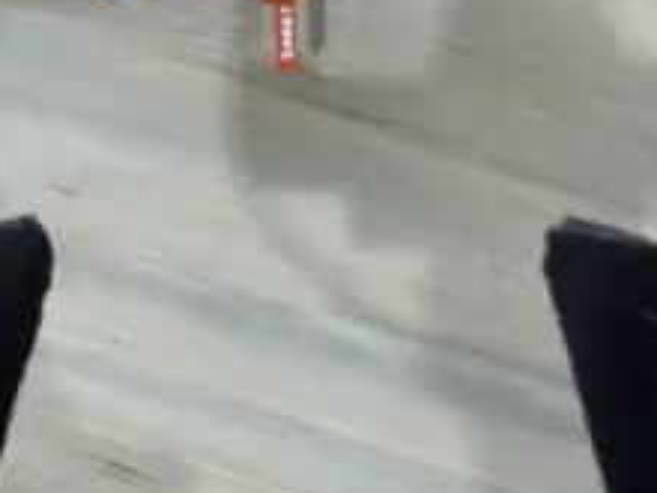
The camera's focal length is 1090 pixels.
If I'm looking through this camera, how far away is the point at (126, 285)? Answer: about 20.3 inches
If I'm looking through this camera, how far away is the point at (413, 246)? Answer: about 20.0 inches
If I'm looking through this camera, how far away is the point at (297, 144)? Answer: about 19.5 inches
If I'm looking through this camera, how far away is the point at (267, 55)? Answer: about 19.1 inches
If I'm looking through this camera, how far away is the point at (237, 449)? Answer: about 21.1 inches
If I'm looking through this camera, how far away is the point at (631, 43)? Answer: about 19.0 inches
